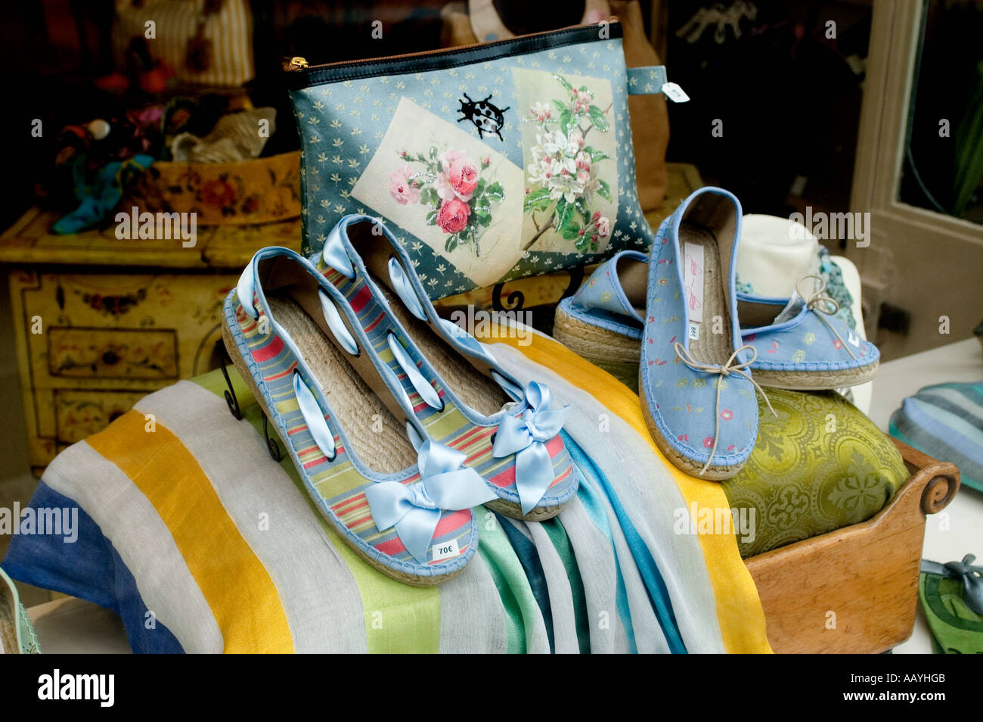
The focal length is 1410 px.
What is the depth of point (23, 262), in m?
1.361
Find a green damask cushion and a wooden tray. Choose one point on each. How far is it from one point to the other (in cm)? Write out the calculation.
Green damask cushion: at (811, 471), depth ≈ 97.5 cm
Wooden tray: at (855, 573), depth ≈ 100.0 cm
Gap in the image plane ≈ 8.3 cm
Depth gap = 100.0 - 97.5 = 2.5 cm
Total distance = sqrt(gap in the image plane^2 + depth gap^2) = sqrt(8.3^2 + 2.5^2) = 8.7 cm
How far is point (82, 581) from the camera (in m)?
0.973
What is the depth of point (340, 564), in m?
0.865
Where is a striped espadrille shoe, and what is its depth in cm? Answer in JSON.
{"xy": [349, 422], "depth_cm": 95.0}
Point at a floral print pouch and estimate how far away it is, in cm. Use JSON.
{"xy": [480, 154], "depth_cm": 104.1}
